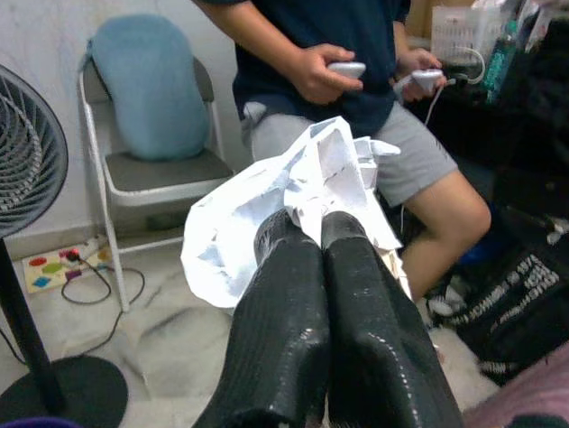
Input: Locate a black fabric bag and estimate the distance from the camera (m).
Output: (515, 299), 0.913 meters
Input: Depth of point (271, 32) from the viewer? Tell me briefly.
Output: Roughly 0.668 meters.
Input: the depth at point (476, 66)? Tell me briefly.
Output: That's 1.079 meters.
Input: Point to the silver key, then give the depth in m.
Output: I can't see the silver key here.
